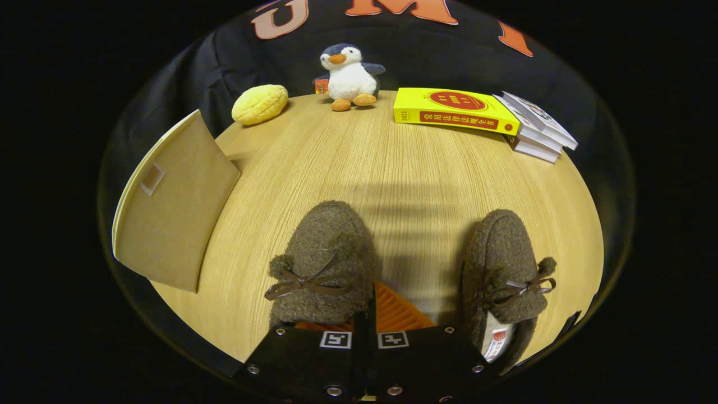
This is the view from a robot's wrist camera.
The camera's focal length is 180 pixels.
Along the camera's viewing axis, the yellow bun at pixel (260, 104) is 34.6 cm out.
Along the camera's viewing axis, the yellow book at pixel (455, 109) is 27.2 cm out.
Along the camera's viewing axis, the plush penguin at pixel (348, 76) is 31.6 cm out.
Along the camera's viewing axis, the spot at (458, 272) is 17.0 cm out.
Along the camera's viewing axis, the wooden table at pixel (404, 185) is 24.3 cm out.
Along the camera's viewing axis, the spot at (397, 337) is 6.4 cm out.
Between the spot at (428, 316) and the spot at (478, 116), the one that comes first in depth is the spot at (428, 316).
